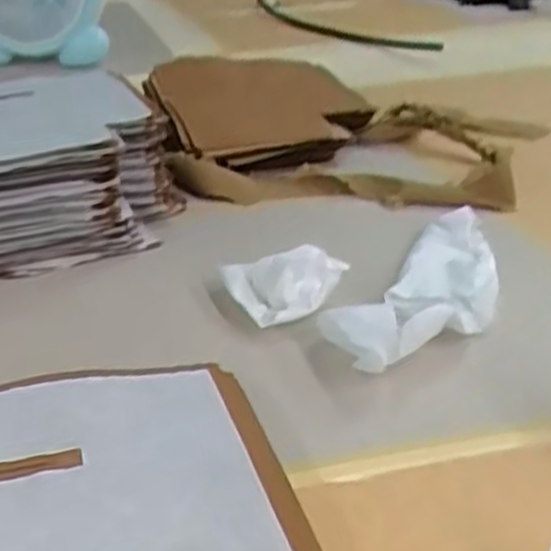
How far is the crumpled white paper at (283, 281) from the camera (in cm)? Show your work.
Edge pixels: (231, 297), (349, 266)
Physical span ≈ 8.9 cm
Apparent span = √((349 − 231)² + (297 − 266)²) = 122 px
Focal length ≈ 810 px
Distance = focal length × physical span ÷ apparent span = 810 × 8.9 ÷ 122 = 59.1 cm
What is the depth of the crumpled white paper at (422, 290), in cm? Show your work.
Edge pixels: (325, 339), (476, 215)
Physical span ≈ 14.2 cm
Apparent span = √((476 − 325)² + (339 − 215)²) = 195 px
Distance = focal length × physical span ÷ apparent span = 810 × 14.2 ÷ 195 = 59.0 cm
